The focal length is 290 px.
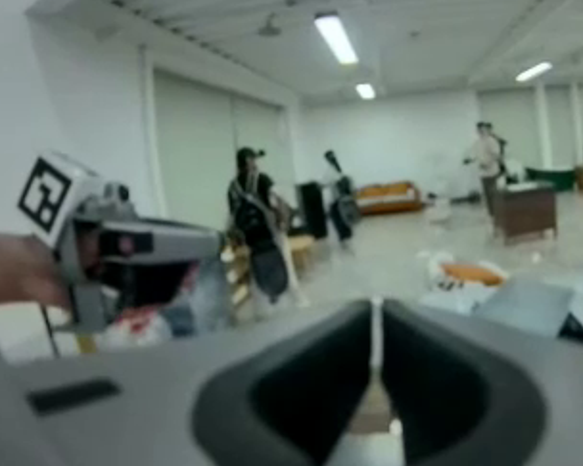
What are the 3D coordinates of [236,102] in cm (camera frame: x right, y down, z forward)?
(-89.7, -190.5, 415.0)

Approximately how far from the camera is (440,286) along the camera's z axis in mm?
1978

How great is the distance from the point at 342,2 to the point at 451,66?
11.114ft

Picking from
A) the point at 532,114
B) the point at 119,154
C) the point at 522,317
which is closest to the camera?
the point at 522,317

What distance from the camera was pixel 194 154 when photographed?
342.4 cm

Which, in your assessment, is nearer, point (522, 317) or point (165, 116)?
point (522, 317)

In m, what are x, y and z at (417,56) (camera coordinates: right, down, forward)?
(1.829, -2.677, 3.551)

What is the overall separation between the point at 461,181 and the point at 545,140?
2060mm

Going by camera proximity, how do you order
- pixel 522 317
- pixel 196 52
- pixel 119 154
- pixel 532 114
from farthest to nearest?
pixel 532 114 > pixel 196 52 > pixel 119 154 > pixel 522 317

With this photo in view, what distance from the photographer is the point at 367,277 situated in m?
3.406

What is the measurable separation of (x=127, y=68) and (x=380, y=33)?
8.962 ft

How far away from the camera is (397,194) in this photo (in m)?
5.696

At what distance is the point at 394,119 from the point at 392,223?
2.112 m

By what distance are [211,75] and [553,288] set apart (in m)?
3.856

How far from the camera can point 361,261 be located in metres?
3.895

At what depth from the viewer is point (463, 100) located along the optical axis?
458.2 cm

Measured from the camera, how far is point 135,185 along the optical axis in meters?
2.565

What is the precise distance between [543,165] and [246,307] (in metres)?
6.103

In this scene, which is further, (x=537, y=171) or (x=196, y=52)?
(x=537, y=171)

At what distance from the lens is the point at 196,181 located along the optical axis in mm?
3484

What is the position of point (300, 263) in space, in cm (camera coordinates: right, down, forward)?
(10.2, 38.5, 372.7)

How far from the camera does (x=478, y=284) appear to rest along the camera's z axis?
72.17 inches

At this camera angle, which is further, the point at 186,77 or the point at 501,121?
the point at 501,121
